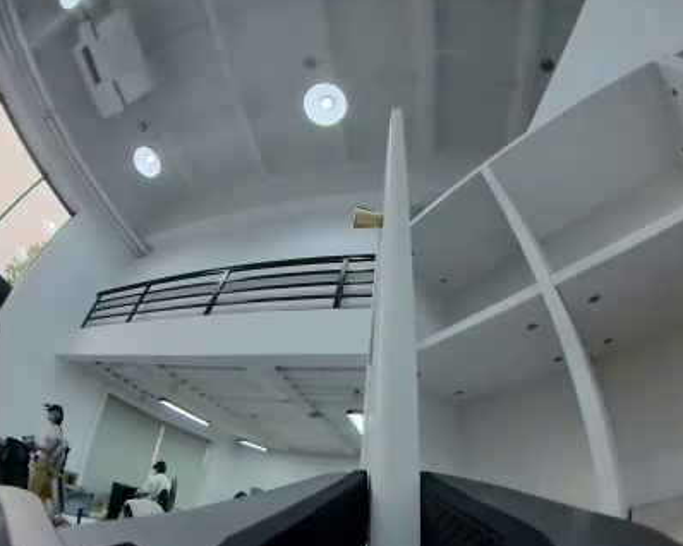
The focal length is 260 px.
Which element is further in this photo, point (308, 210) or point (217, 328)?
point (308, 210)

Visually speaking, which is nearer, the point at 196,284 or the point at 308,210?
the point at 196,284

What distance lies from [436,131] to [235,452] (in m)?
7.878

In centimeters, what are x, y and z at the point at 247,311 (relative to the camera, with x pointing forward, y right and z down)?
(280.9, -102.4, 38.5)

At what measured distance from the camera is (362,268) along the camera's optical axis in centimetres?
289.5

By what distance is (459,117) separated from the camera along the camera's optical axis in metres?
3.906

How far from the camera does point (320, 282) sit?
284.6cm

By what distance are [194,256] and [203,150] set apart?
5.944 ft

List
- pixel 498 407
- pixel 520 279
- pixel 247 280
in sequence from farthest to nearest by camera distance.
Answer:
pixel 247 280 > pixel 520 279 > pixel 498 407

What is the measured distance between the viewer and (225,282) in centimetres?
324.2

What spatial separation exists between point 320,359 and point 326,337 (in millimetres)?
198

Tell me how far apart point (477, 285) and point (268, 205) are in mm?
4304

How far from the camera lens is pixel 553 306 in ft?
0.667

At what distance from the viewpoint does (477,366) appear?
34.8cm

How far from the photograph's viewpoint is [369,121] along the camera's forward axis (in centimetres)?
409.5

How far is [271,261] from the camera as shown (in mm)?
3303

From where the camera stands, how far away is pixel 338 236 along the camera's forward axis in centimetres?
357.0

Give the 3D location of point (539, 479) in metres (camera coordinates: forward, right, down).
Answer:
(0.246, 0.315, 0.315)

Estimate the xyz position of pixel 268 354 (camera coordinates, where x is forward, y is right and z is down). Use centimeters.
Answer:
(210.6, -62.9, 65.6)

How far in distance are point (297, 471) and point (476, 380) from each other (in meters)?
6.355

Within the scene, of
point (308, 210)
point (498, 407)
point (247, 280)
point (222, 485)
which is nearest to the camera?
point (498, 407)

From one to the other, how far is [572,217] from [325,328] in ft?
6.252

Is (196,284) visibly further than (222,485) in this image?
No
